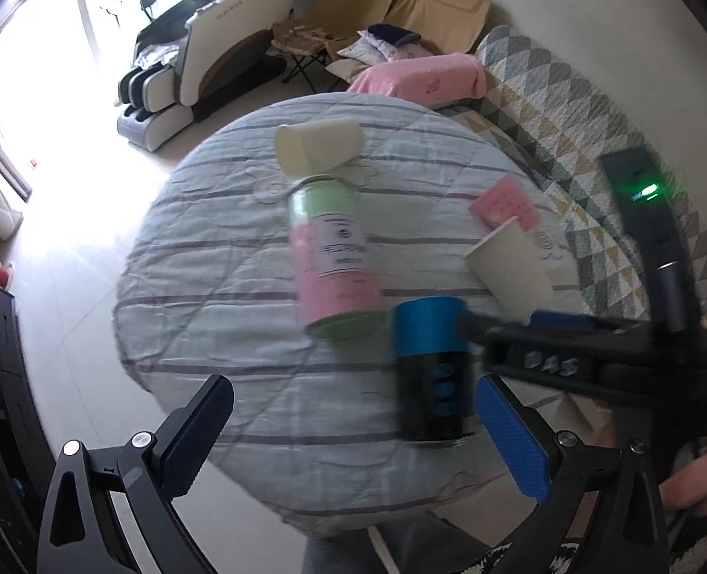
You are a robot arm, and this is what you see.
Prompt: how much further back is point [479, 332] compared to point [533, 416]
Report lengths in centimeters. No need to be exact. Reply in plain English.
Response: Point [479, 332] sits 7 cm further back.

Prompt: point [437, 59] further from lens than point [370, 378]
Response: Yep.

Prompt: Point [167, 346] is how far from point [533, 416], in centimeters? No need to be exact. Reply in plain English.
Response: About 28 cm apart.

